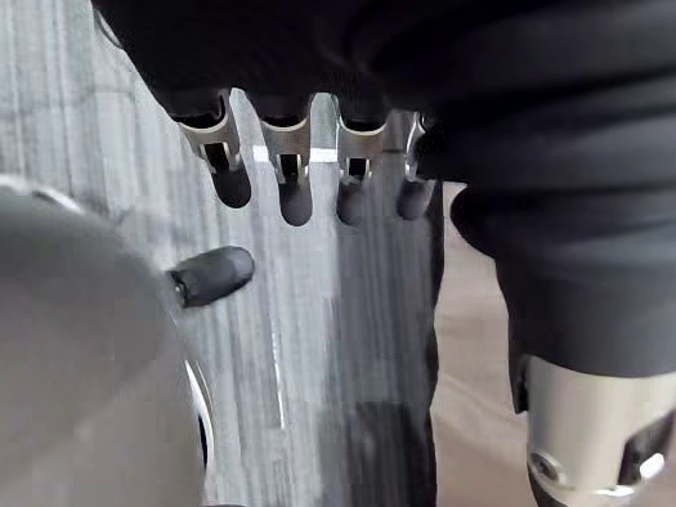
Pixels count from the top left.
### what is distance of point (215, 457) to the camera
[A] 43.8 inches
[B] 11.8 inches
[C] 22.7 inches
C

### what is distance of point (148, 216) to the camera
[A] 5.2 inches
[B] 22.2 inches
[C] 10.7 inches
B

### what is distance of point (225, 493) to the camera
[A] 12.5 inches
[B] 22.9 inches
B

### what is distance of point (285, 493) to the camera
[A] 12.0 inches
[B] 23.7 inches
B

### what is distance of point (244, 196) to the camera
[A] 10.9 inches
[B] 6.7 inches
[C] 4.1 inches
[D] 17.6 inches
B

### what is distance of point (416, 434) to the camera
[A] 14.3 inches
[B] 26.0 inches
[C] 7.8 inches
B

